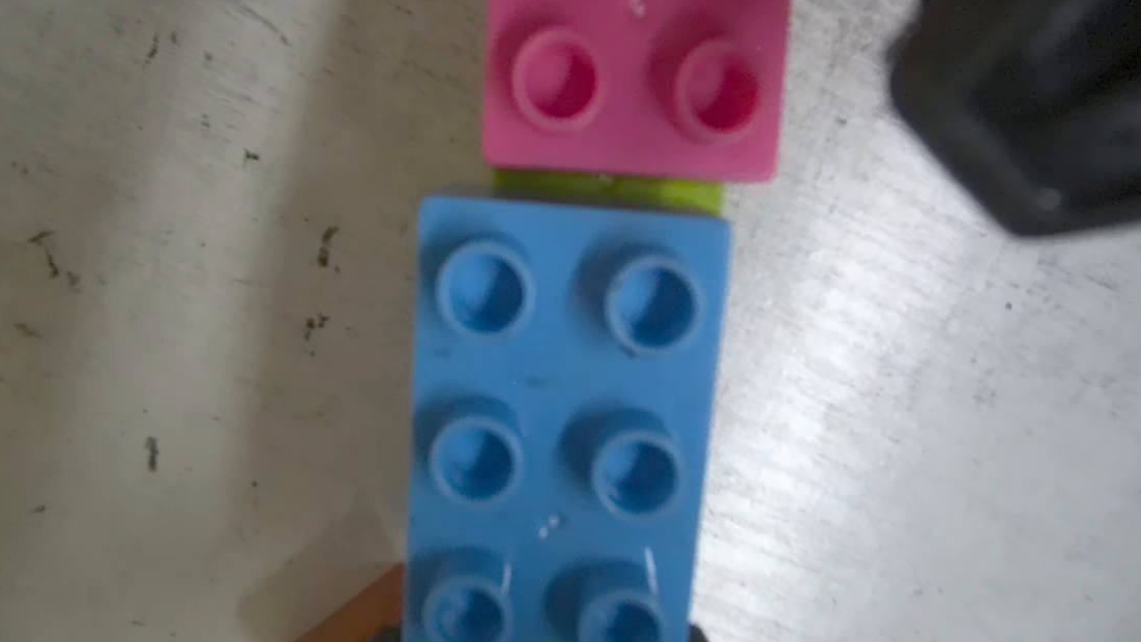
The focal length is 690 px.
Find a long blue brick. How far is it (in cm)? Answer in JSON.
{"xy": [572, 303], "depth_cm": 7.5}
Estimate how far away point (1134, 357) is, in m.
0.14
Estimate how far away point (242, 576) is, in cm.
13.6
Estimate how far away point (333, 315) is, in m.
0.13
